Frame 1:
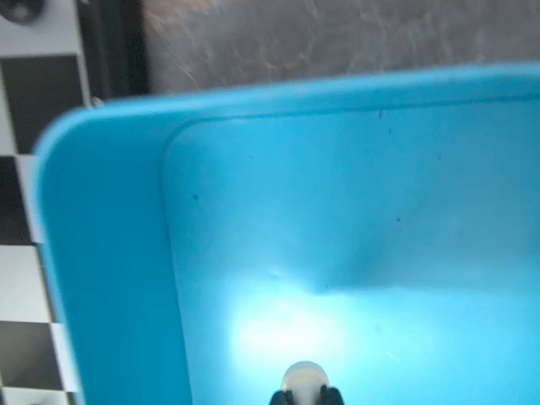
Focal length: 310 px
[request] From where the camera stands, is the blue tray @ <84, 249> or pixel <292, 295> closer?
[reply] the blue tray @ <84, 249>
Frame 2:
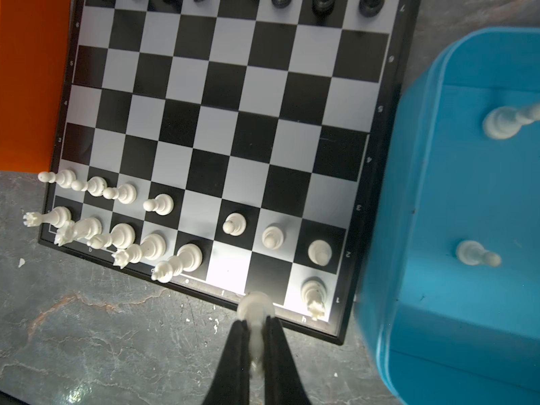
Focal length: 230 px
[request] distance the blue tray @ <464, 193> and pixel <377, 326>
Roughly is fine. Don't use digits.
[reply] one hundred ten millimetres
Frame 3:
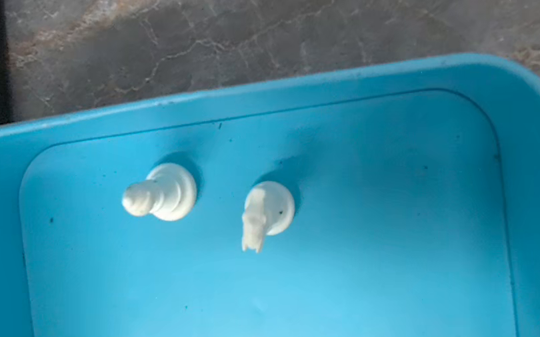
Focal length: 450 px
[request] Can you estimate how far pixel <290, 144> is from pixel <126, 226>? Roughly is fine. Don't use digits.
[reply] seventy millimetres
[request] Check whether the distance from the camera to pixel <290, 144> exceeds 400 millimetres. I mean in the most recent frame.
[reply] no
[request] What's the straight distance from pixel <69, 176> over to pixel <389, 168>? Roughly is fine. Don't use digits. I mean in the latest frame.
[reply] one hundred twenty-two millimetres
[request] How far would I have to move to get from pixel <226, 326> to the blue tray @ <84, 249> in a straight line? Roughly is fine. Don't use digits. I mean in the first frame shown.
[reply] sixty-nine millimetres
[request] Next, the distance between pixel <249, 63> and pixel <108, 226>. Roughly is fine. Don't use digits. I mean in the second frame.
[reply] one hundred seventy-four millimetres
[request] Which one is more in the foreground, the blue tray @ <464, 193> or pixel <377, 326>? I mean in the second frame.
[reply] pixel <377, 326>
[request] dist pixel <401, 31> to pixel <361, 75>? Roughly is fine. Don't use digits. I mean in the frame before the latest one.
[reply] thirty-five millimetres
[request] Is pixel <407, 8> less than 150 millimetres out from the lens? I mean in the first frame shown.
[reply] yes
